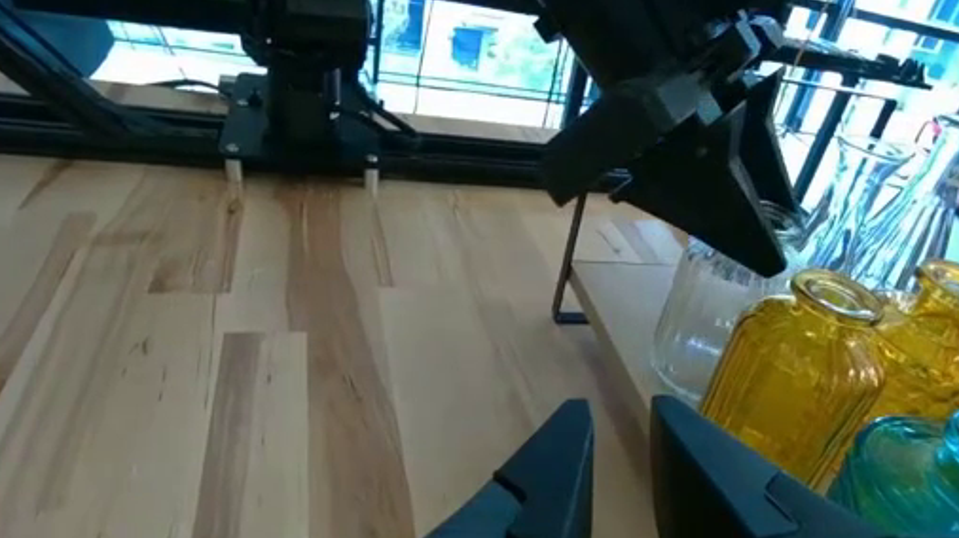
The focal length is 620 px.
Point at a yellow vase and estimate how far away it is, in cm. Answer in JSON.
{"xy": [798, 381], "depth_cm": 23.2}
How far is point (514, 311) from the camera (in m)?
0.428
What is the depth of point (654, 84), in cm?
19.6
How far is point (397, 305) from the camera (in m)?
0.405
